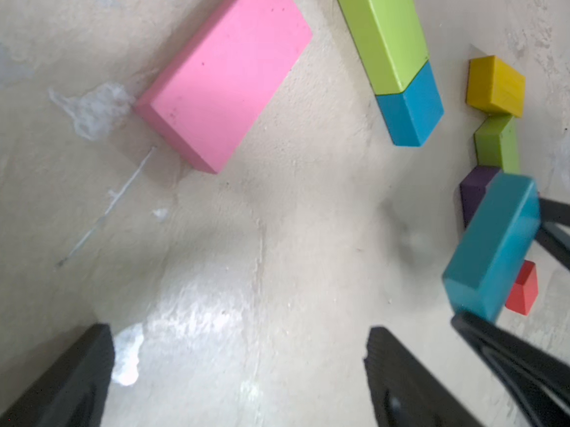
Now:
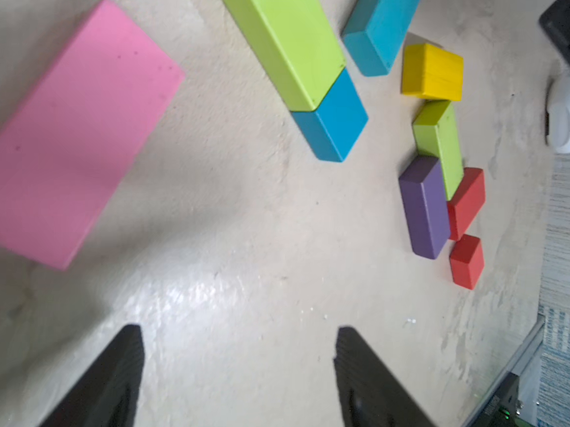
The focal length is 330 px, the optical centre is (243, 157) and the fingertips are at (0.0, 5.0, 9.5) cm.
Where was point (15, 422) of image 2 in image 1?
[151, 310]
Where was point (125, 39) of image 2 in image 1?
out of view
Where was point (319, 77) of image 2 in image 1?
[408, 64]
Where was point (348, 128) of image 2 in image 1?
[427, 116]
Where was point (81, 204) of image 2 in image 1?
[234, 124]
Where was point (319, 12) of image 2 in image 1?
[412, 8]
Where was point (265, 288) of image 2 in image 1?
[343, 254]
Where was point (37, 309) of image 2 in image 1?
[178, 214]
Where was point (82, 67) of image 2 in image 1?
[248, 11]
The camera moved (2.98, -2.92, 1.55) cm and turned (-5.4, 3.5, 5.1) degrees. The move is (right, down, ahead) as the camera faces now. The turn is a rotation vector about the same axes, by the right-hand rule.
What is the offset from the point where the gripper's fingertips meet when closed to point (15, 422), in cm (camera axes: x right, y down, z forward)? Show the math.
Match in image 1: (151, 310)
Lens distortion: small
Corrected for the turn = (151, 310) rotated by (5.4, -3.5, -5.1) degrees = (145, 284)
Shift in y = 284 − 422 = -138 px
Pixels from centre = 284 − 157 = 127 px
Depth = (focal length × move down − pixels from centre × move ahead) ÷ shift = (330 × (-2.92) − 127 × 1.55) ÷ (-138) = (-963.6 − 196.85) ÷ (-138) = -1160.45 ÷ (-138) = 8.4 cm
Right of the camera ≈ -5.8 cm
Down from the camera ≈ 6.4 cm
Offset = (right, down, depth) − fingertips = (-5.8, 6.4, 8.4) − (0.0, 5.0, 9.5) = (-5.8, 1.4, -1.1) cm
If I closed now, would that point be between the fingertips? no
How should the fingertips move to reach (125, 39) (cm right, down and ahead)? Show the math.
Match in image 1: out of view, so can't triangulate
Depth by eye ≈ 8.4 cm
Right of the camera ≈ -3.0 cm
Down from the camera ≈ -2.8 cm
Offset = (right, down, depth) − fingertips = (-3.0, -2.8, 8.4) − (0.0, 5.0, 9.5) = (-3.0, -7.8, -1.1) cm
If I closed now, would that point be between the fingertips? no
